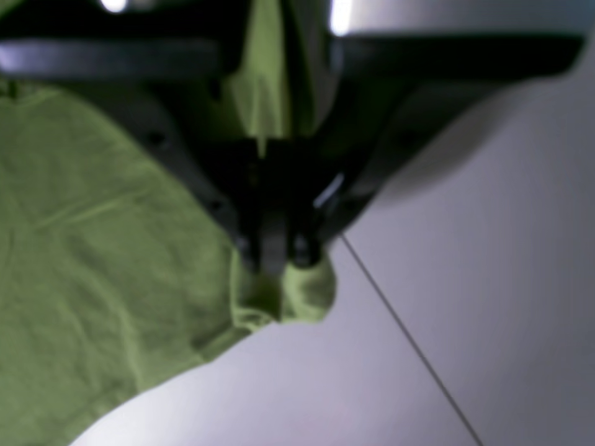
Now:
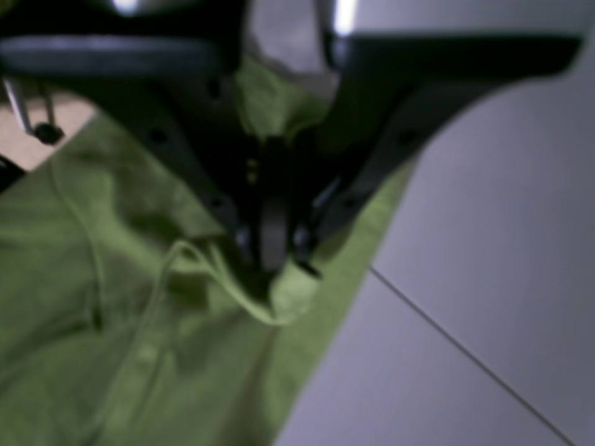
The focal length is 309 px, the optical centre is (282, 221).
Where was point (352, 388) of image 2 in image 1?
hidden
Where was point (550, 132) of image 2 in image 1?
out of view
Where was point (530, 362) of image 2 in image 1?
[372, 213]
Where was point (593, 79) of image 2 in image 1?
out of view
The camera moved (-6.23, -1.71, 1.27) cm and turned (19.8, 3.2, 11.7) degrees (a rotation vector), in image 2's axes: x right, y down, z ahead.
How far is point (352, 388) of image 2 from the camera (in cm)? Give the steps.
Match in image 1: hidden, so can't triangulate
Estimated depth ≈ 15.0 cm
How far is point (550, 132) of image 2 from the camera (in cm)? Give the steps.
Match in image 1: out of view, so can't triangulate
Estimated depth ≈ 15.1 cm
